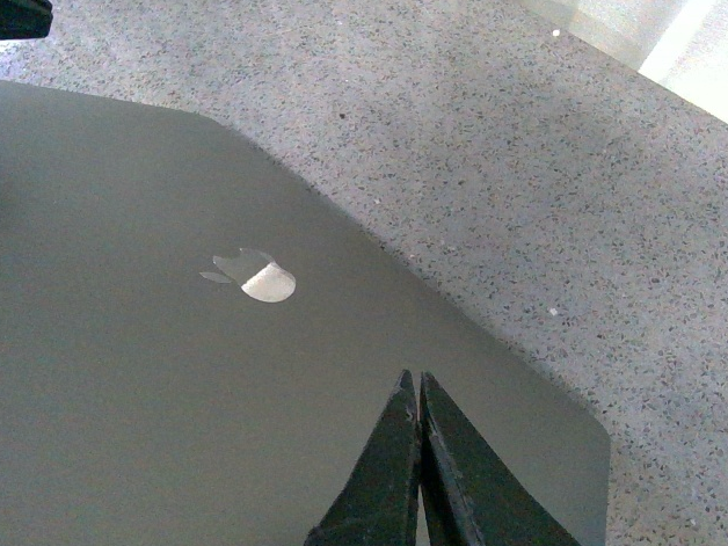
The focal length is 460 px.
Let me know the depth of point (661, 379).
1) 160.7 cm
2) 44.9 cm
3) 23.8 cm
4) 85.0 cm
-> 3
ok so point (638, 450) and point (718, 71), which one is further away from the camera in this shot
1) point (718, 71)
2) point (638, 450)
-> 1
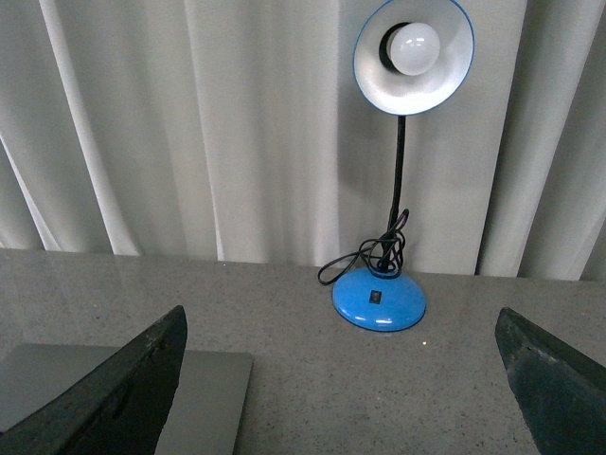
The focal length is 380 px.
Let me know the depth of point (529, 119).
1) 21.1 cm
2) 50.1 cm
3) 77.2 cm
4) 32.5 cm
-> 2
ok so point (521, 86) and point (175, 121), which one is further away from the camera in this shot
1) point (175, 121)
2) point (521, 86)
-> 1
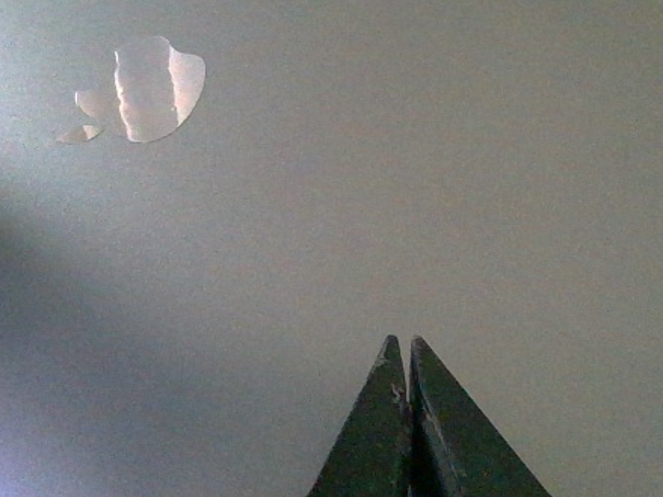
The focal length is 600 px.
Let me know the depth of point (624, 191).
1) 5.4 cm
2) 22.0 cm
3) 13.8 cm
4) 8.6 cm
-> 3
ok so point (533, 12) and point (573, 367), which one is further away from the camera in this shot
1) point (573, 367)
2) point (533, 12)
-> 2
